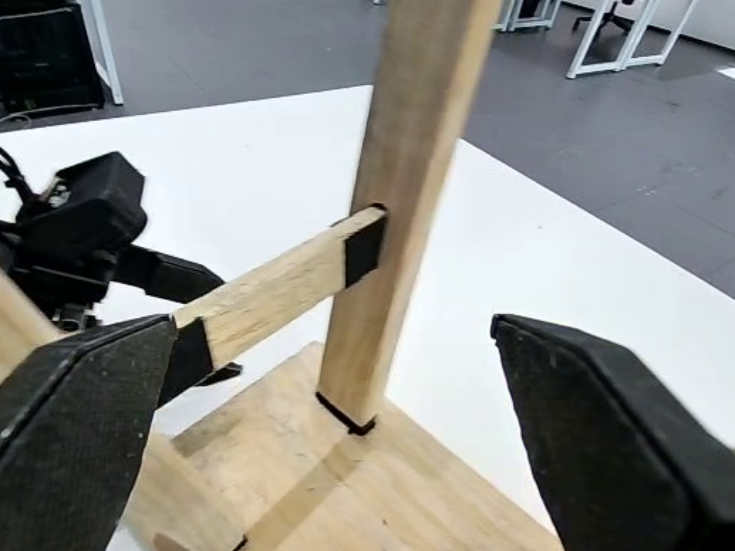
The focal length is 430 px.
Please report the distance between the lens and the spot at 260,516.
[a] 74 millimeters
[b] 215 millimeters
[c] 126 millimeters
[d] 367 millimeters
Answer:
b
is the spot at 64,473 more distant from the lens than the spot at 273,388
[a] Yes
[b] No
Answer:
b
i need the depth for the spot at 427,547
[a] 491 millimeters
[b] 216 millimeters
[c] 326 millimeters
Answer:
b
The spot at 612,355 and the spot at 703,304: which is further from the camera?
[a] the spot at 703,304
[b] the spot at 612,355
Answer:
a
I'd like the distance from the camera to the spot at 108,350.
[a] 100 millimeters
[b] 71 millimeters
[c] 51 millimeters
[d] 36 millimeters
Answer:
b
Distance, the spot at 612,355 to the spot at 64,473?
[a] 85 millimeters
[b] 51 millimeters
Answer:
a
